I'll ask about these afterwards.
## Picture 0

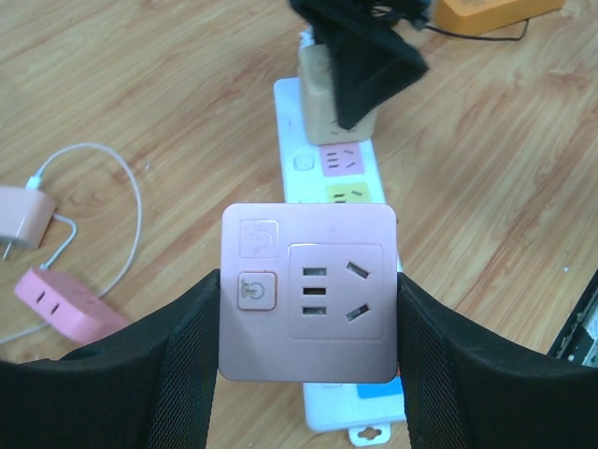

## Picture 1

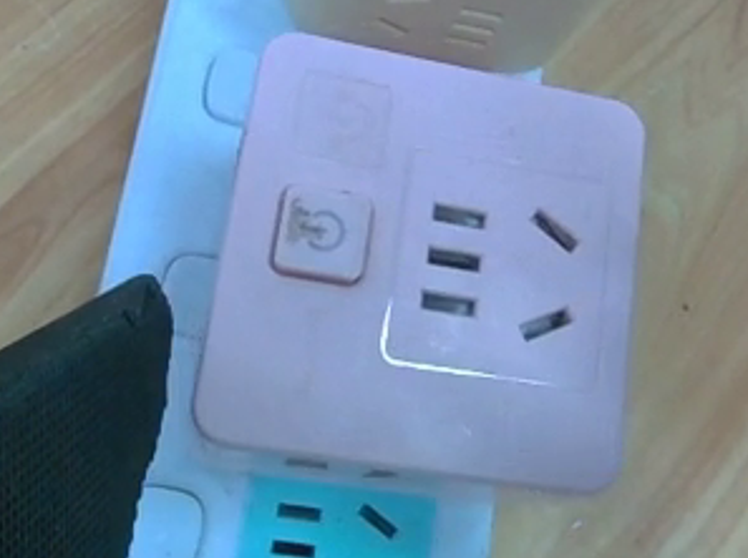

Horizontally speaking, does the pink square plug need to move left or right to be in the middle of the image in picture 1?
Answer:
left
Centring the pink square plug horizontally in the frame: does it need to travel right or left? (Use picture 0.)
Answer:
right
